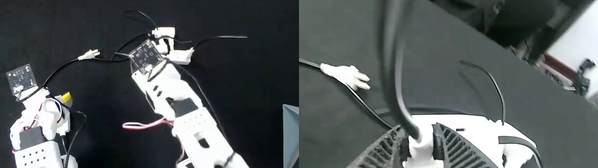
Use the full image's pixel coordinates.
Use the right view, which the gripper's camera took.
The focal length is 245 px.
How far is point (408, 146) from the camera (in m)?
0.122
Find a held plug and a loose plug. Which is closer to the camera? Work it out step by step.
Held plug: pixel (419, 153), depth ≈ 12.3 cm
Loose plug: pixel (343, 74), depth ≈ 26.4 cm
Comparison: 12.3 < 26.4
Closer to the camera: held plug
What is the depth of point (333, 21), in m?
0.321
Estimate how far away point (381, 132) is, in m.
0.251
